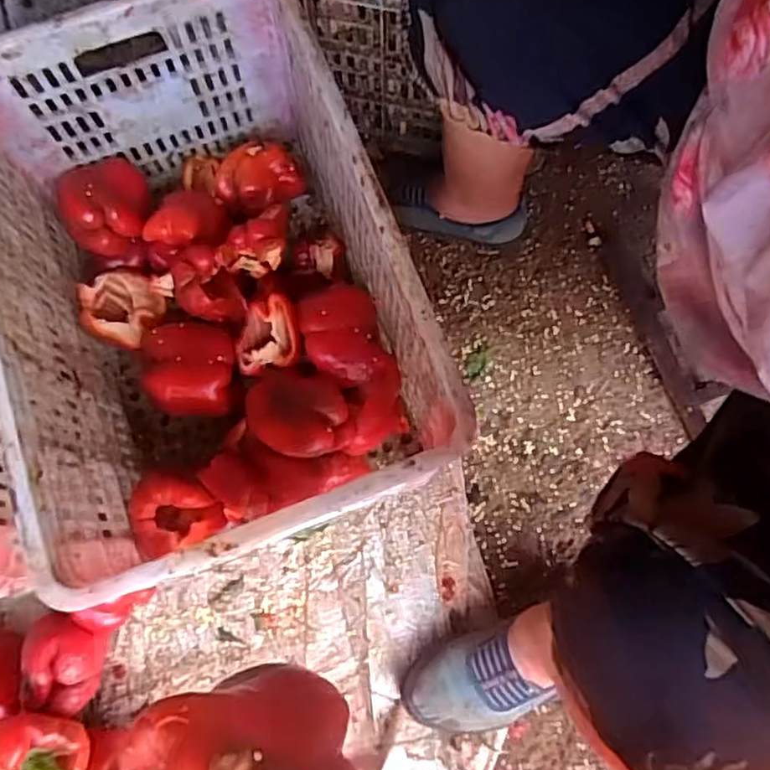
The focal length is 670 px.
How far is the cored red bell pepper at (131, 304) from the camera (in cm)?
78.1
